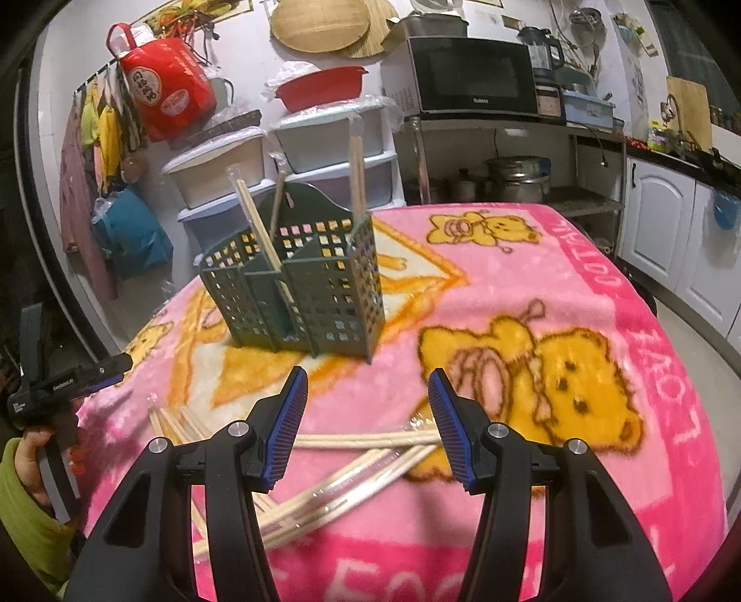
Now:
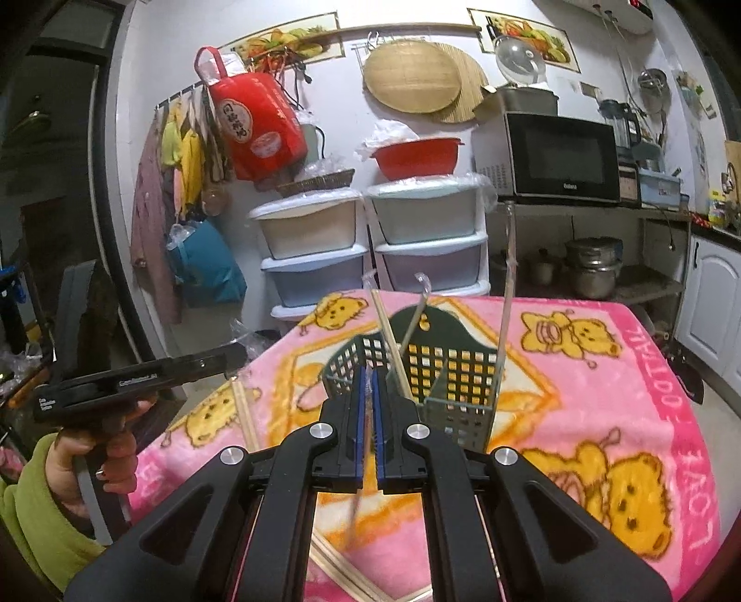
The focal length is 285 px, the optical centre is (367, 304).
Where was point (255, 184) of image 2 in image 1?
[169, 144]
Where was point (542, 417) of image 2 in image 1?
[443, 293]
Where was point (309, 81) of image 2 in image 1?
[217, 38]
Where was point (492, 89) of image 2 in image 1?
[397, 20]
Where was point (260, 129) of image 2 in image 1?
[168, 90]
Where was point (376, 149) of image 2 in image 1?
[278, 87]
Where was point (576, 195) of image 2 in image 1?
[488, 109]
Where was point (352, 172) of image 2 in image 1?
[257, 113]
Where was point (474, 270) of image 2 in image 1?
[387, 190]
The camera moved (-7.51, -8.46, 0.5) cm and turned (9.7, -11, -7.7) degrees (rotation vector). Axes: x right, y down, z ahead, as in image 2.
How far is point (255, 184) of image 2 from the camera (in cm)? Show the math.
In image 1: (169, 144)
Lens distortion: too large to triangulate
Depth by eye ~ 100.5 cm
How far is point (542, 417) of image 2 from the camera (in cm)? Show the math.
In image 1: (443, 293)
Lens distortion: too large to triangulate
Depth by eye ~ 28.3 cm
